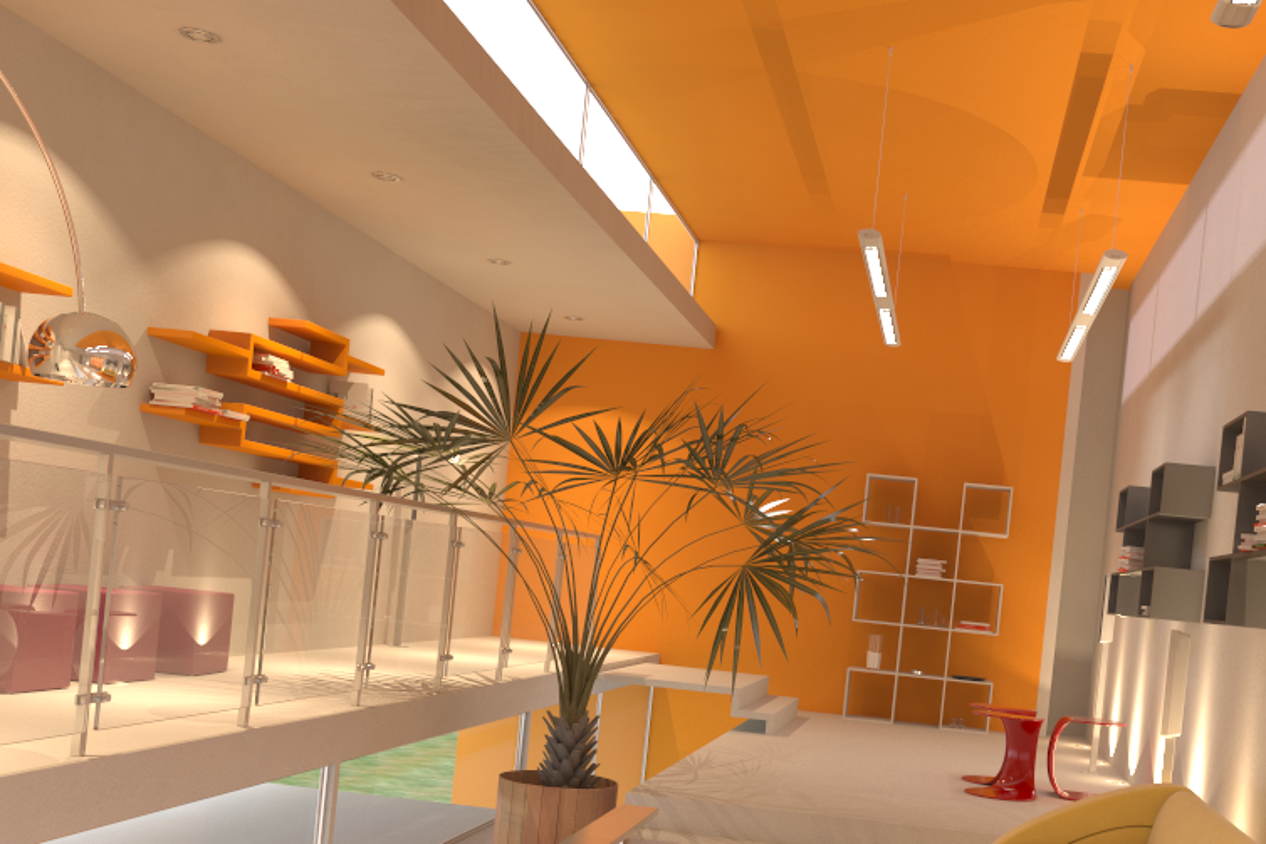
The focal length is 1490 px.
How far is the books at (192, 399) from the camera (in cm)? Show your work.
Edges: (152, 394), (221, 400)
Real size ≈ 32.6 cm
Size in pixels = √((221 − 152)² + (400 − 394)²) = 69 px
Distance = focal length × real size ÷ size in pixels = 1490 × 32.6 ÷ 69 = 704.0 cm
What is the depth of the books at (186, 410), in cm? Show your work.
Edges: (141, 407), (220, 415)
Real size ≈ 37.7 cm
Size in pixels = √((220 − 141)² + (415 − 407)²) = 79 px
Distance = focal length × real size ÷ size in pixels = 1490 × 37.7 ÷ 79 = 711.1 cm
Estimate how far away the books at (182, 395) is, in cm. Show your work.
Edges: (150, 391), (223, 394)
Real size ≈ 34.7 cm
Size in pixels = √((223 − 150)² + (394 − 391)²) = 73 px
Distance = focal length × real size ÷ size in pixels = 1490 × 34.7 ÷ 73 = 708.3 cm
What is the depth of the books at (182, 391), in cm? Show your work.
Edges: (150, 392), (223, 393)
Real size ≈ 34.8 cm
Size in pixels = √((223 − 150)² + (393 − 392)²) = 73 px
Distance = focal length × real size ÷ size in pixels = 1490 × 34.8 ÷ 73 = 710.3 cm
